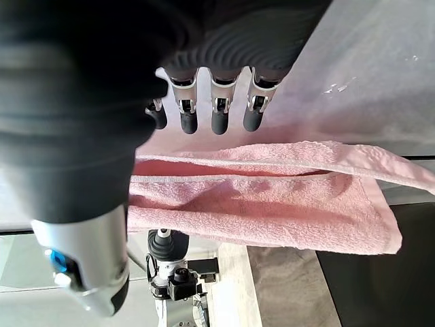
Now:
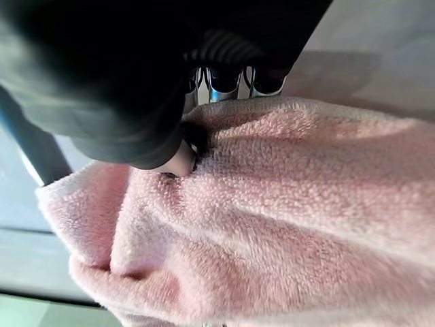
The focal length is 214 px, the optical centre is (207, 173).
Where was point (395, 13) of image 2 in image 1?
out of view
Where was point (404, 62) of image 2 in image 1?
[337, 10]
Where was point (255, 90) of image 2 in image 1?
on the gripper
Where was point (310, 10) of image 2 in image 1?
on the gripper
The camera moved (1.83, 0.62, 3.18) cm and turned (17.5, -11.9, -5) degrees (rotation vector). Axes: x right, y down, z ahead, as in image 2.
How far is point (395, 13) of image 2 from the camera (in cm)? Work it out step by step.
In image 1: out of view, so can't triangulate
Estimated depth ≈ 11.1 cm
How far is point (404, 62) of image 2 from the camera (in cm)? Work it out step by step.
In image 1: (337, 10)
Lens distortion: small
With the camera's turn undone = (337, 10) rotated by (-17.5, 11.9, 5) degrees = (389, 93)
Disparity in y = 93 - 62 = 31 px
Pixels from centre = 93 - 173 = -80 px
Depth = (focal length * move down - pixels from centre * move ahead) / disparity = (214 * 0.62 - (-80) * 3.18) / 31 = (132.68 - (-254.4)) / 31 = 387.08 / 31 = 12.5 cm
